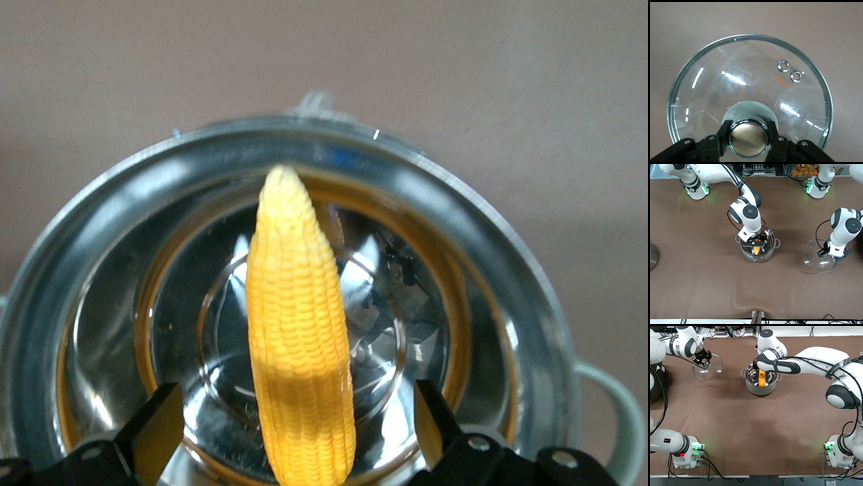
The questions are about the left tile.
Prompt: Give the straight-line distance between the corn at pixel (x=299, y=356) and the tool tip.
Response: roughly 1.4 cm

